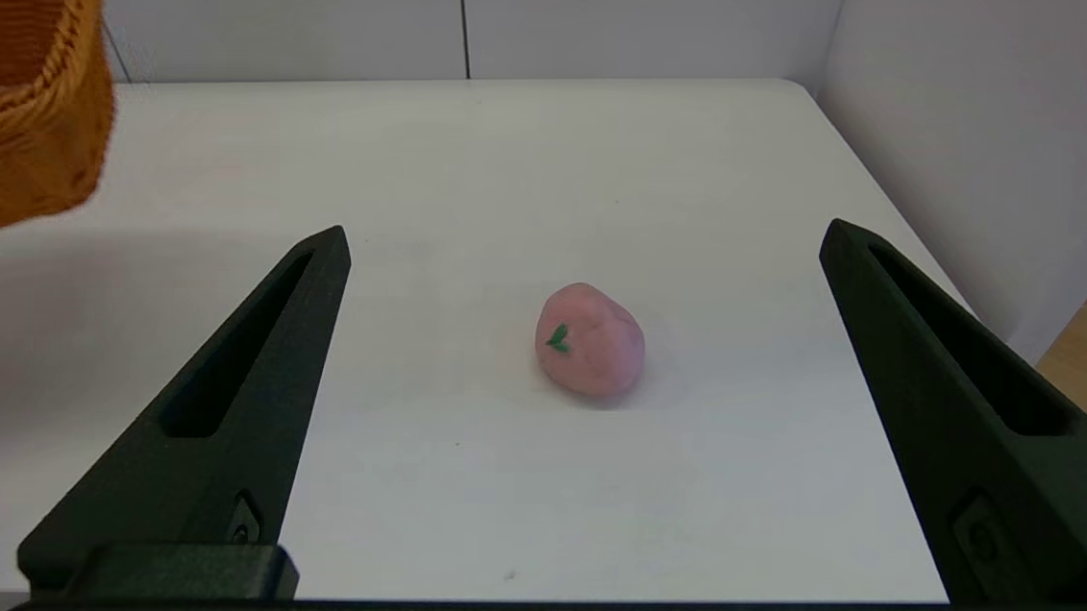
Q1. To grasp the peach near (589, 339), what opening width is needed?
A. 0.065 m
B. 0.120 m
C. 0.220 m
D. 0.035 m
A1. A

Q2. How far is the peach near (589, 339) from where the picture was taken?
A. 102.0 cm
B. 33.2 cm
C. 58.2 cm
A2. B

